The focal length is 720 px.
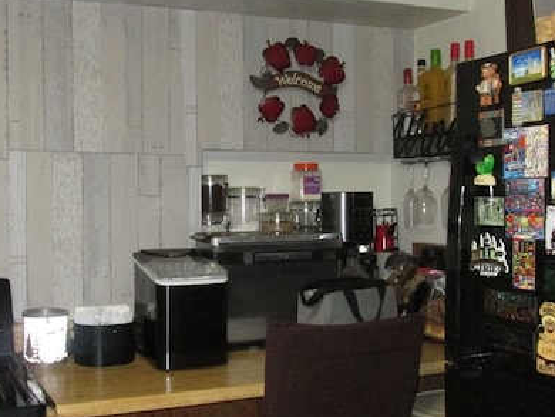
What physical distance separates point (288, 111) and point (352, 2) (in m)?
0.44

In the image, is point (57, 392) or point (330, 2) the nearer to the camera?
point (57, 392)

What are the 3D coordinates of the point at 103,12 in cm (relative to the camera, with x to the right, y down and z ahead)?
(-57, -65, 234)

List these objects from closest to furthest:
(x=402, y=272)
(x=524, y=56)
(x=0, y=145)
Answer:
1. (x=524, y=56)
2. (x=0, y=145)
3. (x=402, y=272)

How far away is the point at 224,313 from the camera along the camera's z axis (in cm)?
208

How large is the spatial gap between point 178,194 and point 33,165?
19.4 inches

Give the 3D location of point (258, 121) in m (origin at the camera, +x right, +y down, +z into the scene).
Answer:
(-0.07, -0.31, 2.57)

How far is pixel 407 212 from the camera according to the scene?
2.83 metres

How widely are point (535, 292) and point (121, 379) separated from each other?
3.54 ft

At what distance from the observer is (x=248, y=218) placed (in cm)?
257

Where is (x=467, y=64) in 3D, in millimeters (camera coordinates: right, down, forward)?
(437, -332, 1695)

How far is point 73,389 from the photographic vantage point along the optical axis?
182 centimetres

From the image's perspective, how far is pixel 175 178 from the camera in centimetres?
245

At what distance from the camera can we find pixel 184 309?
2.01 meters

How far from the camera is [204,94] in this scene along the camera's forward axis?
2.49 m

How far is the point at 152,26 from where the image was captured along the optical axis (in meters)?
2.41

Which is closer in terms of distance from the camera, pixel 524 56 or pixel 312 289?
pixel 524 56

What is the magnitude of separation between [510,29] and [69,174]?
5.00ft

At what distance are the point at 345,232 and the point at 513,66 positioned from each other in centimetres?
109

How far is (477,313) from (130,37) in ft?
4.71

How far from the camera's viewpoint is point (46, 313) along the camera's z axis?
83.0 inches

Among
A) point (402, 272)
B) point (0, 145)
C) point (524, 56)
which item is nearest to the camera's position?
point (524, 56)

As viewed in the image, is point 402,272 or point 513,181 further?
point 402,272
